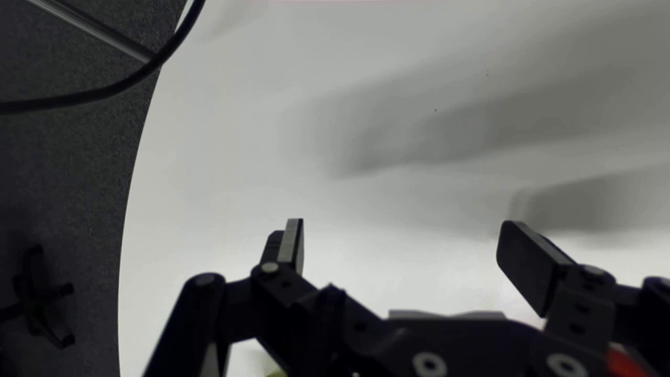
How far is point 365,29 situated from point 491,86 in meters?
0.07

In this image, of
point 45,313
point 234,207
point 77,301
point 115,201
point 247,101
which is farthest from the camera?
point 45,313

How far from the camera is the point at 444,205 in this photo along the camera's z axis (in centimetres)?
18.2

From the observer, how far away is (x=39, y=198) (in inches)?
79.64

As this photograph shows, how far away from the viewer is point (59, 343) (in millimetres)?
2085

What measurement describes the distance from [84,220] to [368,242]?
6.781 feet

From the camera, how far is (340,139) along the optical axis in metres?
0.20

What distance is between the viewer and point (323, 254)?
22.5cm

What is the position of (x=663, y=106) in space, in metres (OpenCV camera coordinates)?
(0.126, -0.031, 0.135)

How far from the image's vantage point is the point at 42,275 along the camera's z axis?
216.2cm

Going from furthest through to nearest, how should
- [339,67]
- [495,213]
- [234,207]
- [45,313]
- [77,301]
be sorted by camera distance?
[45,313]
[77,301]
[234,207]
[339,67]
[495,213]

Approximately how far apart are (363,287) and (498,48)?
0.14 m

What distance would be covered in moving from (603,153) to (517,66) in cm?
5.0

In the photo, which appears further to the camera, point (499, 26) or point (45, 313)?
point (45, 313)

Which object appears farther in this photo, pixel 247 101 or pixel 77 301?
pixel 77 301

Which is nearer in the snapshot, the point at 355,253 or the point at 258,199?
the point at 355,253

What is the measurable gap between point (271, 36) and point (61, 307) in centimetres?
256.2

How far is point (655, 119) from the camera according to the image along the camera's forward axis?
137mm

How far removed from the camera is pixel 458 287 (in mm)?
186

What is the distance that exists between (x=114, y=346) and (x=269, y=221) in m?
2.13

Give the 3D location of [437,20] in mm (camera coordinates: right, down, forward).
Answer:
(51, -79, 169)

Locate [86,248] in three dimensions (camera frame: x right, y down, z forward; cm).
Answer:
(-126.3, 31.7, 186.4)

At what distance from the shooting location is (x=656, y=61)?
134 mm
